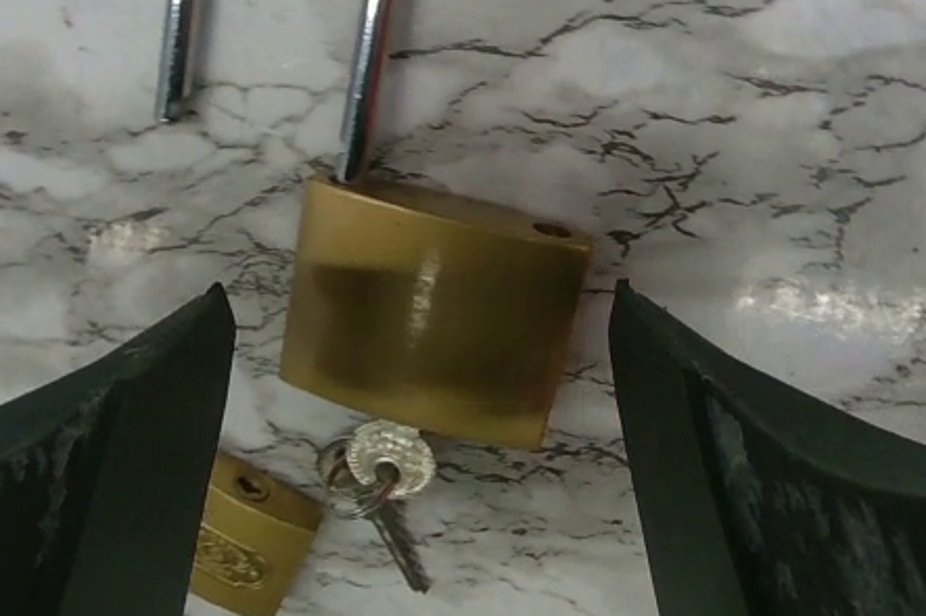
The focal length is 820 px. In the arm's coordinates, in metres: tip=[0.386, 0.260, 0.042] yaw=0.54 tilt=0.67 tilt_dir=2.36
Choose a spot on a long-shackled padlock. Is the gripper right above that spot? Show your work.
Long-shackled padlock: pixel (431, 297)
Going straight down, the gripper lands at: (426, 306)
Error right in the image ≈ 0.001 m
Error up in the image ≈ 0.002 m
Image right, in the arm's axes = (cos(yaw), sin(yaw)) = (cos(0.54), sin(0.54)) = (0.858, 0.514)
Image up, in the arm's axes = (-sin(yaw), cos(yaw)) = (-0.514, 0.858)
Move = error right × image right + error up × image up = 0.001 × (0.858, 0.514) + 0.002 × (-0.514, 0.858) = (0.000, 0.002) m
Goal = tip + move = (0.386, 0.260) + (0.000, 0.002) = (0.386, 0.262) m
Distance to move = √(0.000² + 0.002²) = 0.002 m
Lined up (within 0.02 m)? 0.002 < 0.02, so yes
